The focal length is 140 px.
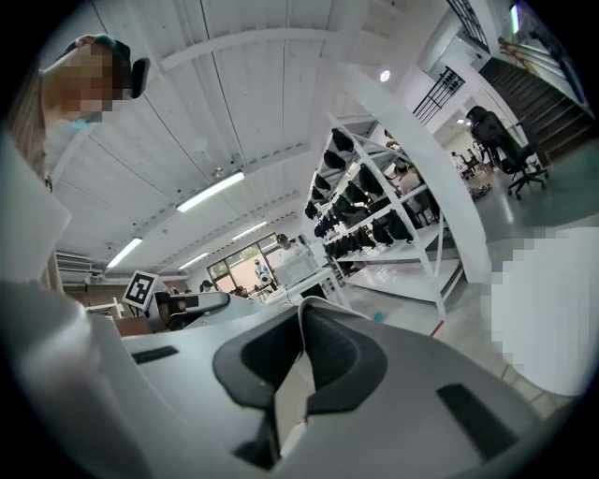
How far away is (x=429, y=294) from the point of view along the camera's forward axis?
38.46 inches

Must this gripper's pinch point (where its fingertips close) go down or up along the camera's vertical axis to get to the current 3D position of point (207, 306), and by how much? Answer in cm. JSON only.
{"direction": "down", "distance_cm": 6.7}

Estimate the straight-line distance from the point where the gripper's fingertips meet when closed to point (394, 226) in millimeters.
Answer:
1080

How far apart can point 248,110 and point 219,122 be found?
15.75 inches

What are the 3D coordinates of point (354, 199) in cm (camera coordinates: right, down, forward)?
(46.3, -35.2, 122.9)

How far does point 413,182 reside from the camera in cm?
187.8

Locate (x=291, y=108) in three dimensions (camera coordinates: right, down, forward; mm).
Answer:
(-172, -1920, 1659)

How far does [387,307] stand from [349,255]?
1014 millimetres

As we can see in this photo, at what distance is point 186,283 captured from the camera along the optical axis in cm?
419.0

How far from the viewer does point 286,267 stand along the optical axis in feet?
5.317

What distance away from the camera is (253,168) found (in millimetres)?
2388

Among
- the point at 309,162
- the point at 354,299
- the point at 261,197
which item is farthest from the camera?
the point at 261,197

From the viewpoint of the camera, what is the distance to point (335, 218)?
6.236 ft

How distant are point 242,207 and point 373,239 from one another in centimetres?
341.4

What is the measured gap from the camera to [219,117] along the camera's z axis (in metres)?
1.288

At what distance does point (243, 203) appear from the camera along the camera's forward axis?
351.4cm

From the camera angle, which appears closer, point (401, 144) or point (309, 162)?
point (401, 144)

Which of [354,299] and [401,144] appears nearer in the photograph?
[401,144]

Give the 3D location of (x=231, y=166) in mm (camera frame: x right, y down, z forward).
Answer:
(-1256, -1256, 2194)

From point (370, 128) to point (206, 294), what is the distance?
193.7cm

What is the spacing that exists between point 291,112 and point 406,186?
2151 mm

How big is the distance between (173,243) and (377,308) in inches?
192.32

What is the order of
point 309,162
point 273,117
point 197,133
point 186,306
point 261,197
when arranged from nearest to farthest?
point 186,306 → point 197,133 → point 273,117 → point 309,162 → point 261,197

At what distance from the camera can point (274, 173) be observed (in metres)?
3.003

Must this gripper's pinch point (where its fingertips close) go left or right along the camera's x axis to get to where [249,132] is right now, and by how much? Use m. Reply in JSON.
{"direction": "left", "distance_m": 0.788}

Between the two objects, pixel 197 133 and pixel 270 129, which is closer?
pixel 197 133

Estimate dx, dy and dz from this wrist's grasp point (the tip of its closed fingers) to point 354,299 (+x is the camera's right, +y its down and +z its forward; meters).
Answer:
(0.856, 0.971, 2.087)
